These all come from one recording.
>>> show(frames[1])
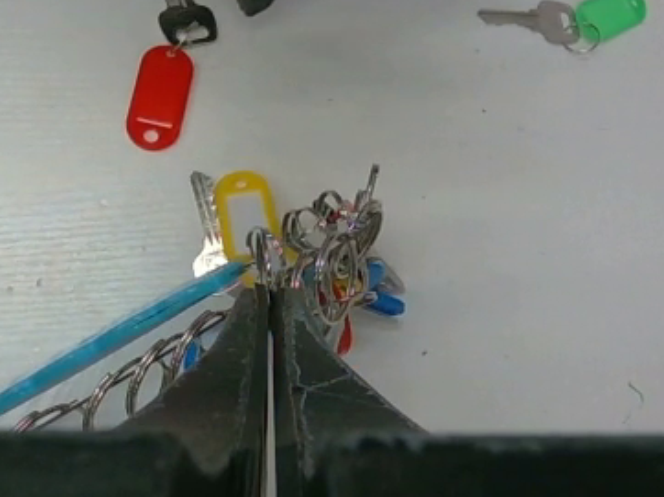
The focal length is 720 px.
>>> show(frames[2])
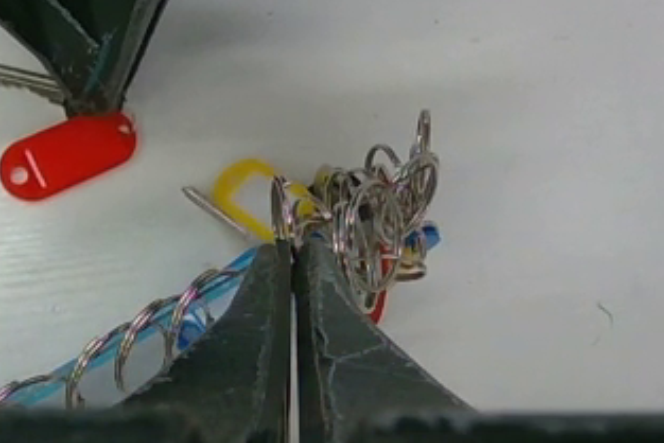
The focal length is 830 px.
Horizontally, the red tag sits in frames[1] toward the left.
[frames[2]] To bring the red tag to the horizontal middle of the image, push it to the right.
